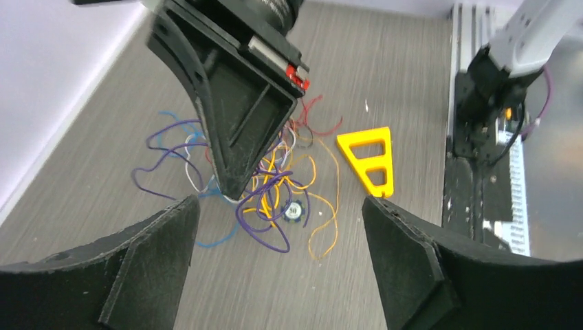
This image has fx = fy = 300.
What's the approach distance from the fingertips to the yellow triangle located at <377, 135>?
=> 11.7 in forward.
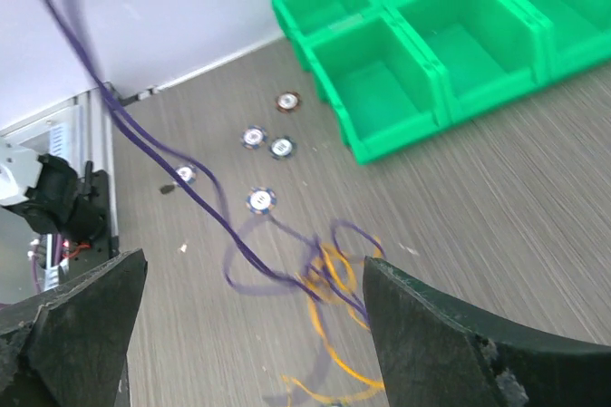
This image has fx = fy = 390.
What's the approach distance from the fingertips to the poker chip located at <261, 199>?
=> 11.1 in forward.
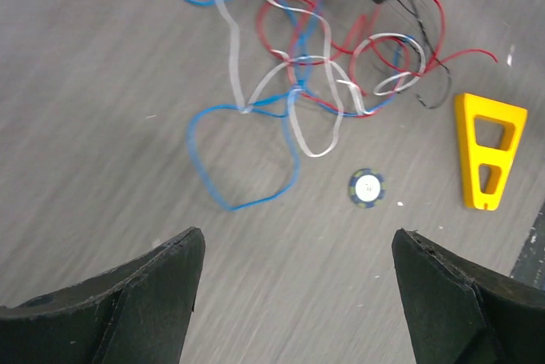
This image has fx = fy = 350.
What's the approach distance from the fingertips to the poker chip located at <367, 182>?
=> 6.0 in forward.
